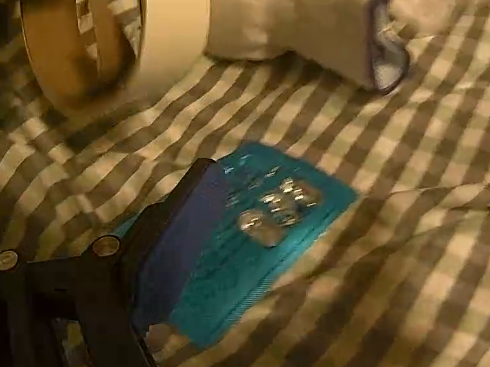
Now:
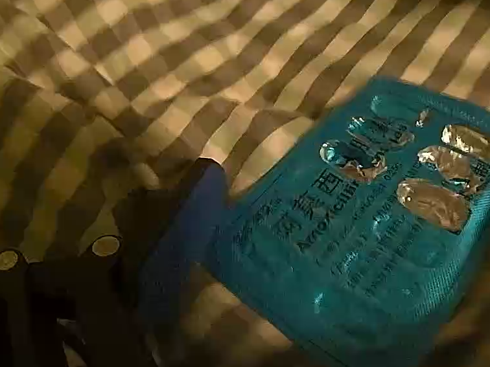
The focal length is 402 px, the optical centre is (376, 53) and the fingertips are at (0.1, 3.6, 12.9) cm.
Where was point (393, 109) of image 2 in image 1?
[251, 164]
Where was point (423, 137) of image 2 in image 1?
[267, 184]
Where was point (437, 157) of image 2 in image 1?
[274, 199]
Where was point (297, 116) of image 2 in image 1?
[185, 167]
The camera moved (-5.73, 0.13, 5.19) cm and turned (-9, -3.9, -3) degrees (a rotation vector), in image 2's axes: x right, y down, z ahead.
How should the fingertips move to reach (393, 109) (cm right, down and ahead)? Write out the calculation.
Same point in image 1: (251, 164)
Lens distortion: too large to triangulate
Depth by eye ≈ 13.1 cm
Right of the camera = (x - centre x) * depth / focal length = (393 - 376) * 13.1 / 402 = 0.6 cm
Down from the camera = (y - centre y) * depth / focal length = (109 - 53) * 13.1 / 402 = 1.8 cm
Offset = (right, down, depth) - fingertips = (0.6, 1.8, 13.1) - (0.1, 3.6, 12.9) = (0.5, -1.8, 0.2) cm
Between the fingers? maybe
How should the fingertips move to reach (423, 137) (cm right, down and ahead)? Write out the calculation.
Same point in image 1: (267, 184)
Lens distortion: too large to triangulate
Depth by eye ≈ 12.3 cm
Right of the camera = (x - centre x) * depth / focal length = (423 - 376) * 12.3 / 402 = 1.4 cm
Down from the camera = (y - centre y) * depth / focal length = (137 - 53) * 12.3 / 402 = 2.6 cm
Offset = (right, down, depth) - fingertips = (1.4, 2.6, 12.3) - (0.1, 3.6, 12.9) = (1.3, -1.0, -0.6) cm
Between the fingers? maybe
